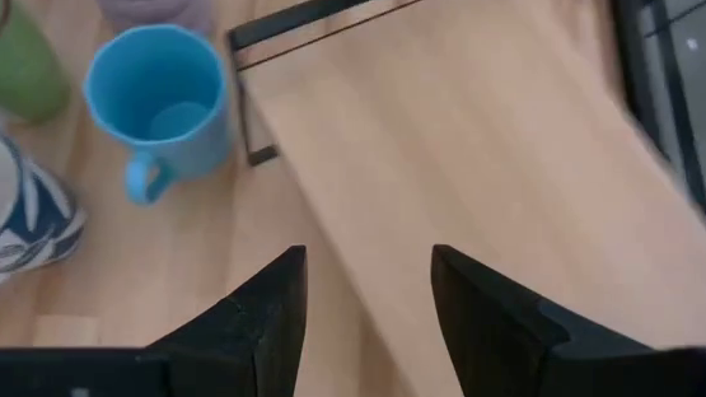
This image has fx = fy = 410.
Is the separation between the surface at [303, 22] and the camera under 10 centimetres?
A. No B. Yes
A
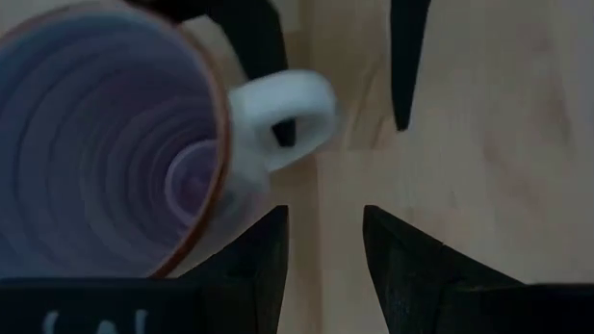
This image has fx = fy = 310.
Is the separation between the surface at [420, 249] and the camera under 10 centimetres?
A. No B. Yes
B
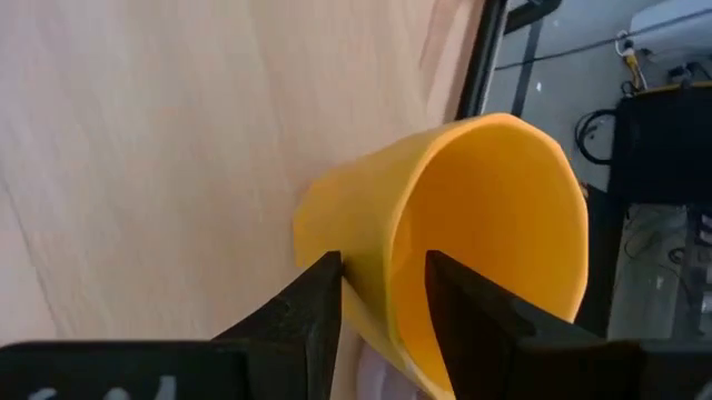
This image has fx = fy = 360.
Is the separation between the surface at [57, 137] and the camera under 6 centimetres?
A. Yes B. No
B
